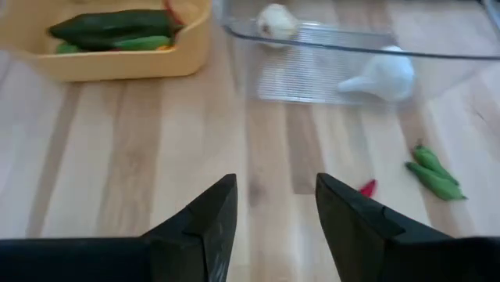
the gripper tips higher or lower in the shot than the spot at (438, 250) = higher
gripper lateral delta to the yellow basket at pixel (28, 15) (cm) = left: 25.0
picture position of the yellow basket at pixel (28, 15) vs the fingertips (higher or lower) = higher
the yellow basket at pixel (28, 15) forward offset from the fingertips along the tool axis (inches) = 7.9
